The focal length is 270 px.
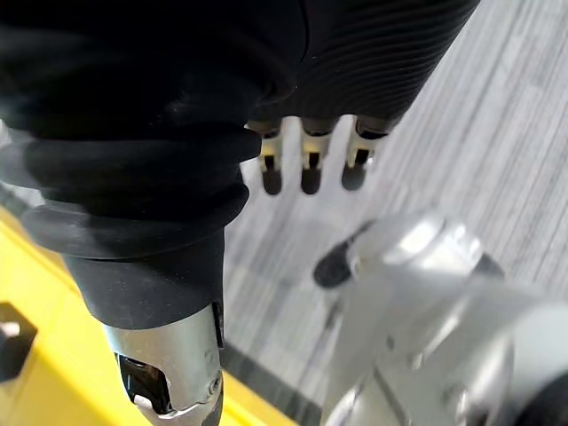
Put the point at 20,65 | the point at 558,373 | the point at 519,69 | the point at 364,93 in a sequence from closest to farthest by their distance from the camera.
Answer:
the point at 20,65, the point at 558,373, the point at 364,93, the point at 519,69

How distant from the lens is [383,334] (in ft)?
0.399

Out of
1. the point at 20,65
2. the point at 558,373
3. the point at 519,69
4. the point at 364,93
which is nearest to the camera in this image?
the point at 20,65

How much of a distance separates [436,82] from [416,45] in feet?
1.936

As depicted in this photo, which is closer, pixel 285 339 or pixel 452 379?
pixel 452 379

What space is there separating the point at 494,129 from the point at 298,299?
0.501 m

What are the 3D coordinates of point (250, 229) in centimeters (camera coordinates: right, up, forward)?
(-5.7, -1.3, 57.9)

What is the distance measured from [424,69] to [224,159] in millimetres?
66

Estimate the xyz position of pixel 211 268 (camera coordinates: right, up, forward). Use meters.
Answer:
(-0.018, -0.013, 0.074)

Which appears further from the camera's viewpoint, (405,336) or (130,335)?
(405,336)

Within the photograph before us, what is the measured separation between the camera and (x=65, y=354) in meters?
0.485

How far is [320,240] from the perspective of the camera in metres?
0.551

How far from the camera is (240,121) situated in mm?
61

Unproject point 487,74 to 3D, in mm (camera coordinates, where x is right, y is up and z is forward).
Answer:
(408, 288, 512)

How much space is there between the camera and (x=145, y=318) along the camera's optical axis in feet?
0.226

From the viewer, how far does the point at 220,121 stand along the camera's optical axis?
0.186 feet

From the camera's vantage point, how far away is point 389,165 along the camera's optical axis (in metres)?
0.540

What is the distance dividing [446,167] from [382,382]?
538mm

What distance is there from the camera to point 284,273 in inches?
21.93

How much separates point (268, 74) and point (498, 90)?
25.87 inches

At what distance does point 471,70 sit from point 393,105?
602mm

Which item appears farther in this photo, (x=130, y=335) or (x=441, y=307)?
(x=441, y=307)

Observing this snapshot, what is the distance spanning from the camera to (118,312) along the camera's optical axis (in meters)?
0.067
